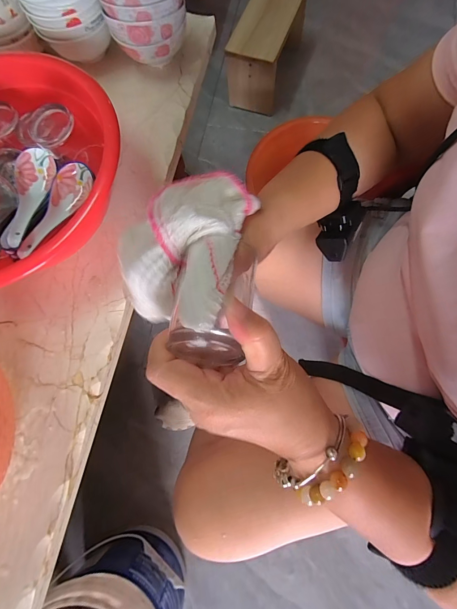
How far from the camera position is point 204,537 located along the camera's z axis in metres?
0.35

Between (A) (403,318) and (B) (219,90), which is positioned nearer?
(A) (403,318)

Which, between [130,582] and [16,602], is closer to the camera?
[16,602]

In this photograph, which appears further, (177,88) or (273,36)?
(273,36)

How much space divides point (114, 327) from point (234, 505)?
24.0 cm

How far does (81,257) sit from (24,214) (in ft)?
0.26

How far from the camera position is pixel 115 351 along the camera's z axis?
1.262 feet

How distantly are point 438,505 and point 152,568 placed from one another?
62.1 cm

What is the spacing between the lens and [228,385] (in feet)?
0.61

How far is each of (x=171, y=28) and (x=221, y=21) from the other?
0.98 metres

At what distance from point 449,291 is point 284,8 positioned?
1.02 metres

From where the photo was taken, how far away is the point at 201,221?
0.20 m

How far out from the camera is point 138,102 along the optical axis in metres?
0.43

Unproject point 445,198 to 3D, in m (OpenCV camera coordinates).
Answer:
(0.145, -0.073, 0.190)

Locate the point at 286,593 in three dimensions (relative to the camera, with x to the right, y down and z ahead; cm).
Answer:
(12.8, 61.4, 71.2)

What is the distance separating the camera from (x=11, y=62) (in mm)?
351

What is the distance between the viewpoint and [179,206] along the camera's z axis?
0.20 meters

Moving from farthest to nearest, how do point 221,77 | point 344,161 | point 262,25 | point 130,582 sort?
point 221,77 → point 262,25 → point 130,582 → point 344,161

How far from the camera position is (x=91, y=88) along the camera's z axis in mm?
331

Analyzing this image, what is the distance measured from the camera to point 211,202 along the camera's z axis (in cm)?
21.1

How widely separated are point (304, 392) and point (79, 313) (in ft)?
1.01

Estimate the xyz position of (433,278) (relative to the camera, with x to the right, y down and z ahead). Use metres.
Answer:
(0.141, -0.019, 0.201)

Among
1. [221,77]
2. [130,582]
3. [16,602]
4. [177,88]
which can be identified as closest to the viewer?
[16,602]
